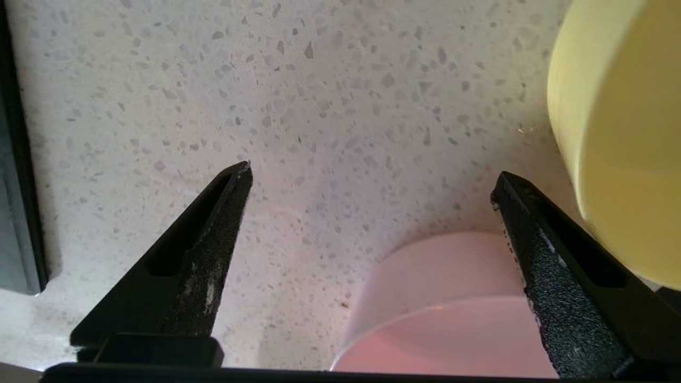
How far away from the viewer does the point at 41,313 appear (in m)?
0.199

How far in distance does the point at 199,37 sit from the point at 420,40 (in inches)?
2.86

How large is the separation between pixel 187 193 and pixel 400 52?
10.5 cm

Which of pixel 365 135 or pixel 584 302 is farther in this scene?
pixel 365 135

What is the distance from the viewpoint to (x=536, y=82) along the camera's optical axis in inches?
4.64

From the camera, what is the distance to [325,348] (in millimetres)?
208

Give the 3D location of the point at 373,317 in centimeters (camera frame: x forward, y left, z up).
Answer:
(12.8, -1.1, -4.6)

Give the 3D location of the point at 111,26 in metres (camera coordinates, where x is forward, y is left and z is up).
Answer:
(0.114, 0.077, 0.055)

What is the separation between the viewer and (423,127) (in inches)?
5.03

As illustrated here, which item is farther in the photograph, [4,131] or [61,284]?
[61,284]

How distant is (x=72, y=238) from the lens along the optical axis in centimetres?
16.6

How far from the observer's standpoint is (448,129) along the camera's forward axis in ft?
0.419

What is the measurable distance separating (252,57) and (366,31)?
0.128 ft

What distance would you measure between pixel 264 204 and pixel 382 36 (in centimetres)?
8.1

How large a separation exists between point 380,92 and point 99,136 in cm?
11.1

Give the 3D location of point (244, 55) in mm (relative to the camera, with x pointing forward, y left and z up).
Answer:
(117, 33, 47)

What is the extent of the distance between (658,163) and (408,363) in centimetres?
13.7

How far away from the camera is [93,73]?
12.2 centimetres

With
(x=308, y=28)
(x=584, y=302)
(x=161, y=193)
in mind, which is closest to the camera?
(x=584, y=302)

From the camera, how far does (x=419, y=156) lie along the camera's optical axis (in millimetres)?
134

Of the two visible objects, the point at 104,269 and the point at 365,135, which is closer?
the point at 365,135

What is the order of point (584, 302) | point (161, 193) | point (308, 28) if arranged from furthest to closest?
point (161, 193), point (308, 28), point (584, 302)

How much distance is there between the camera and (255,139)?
0.435 ft
